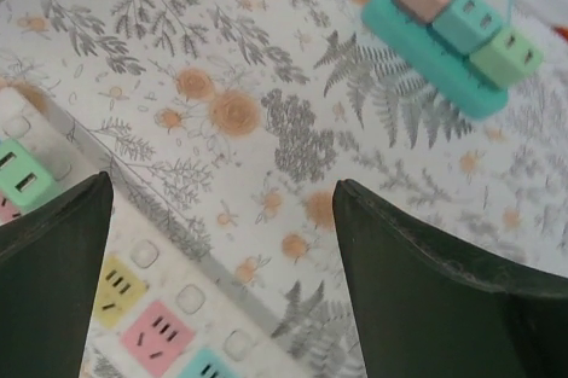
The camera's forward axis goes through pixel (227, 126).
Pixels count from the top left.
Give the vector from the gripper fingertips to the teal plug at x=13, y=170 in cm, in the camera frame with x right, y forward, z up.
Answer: (-12.1, 12.4, -0.7)
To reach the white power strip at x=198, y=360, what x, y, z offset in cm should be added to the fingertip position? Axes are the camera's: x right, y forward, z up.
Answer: (-1.6, 14.6, -12.7)
